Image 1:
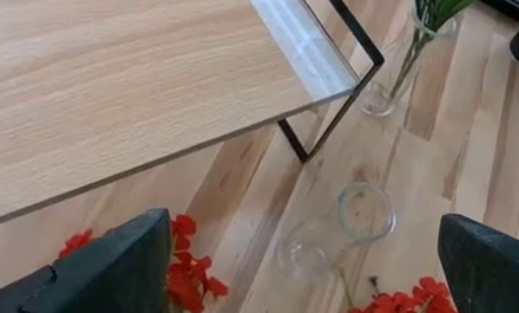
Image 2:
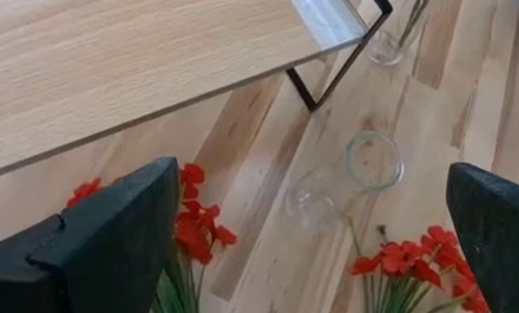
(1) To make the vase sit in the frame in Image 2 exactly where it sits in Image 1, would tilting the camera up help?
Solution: yes
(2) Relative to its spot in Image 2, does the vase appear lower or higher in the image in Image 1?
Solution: lower
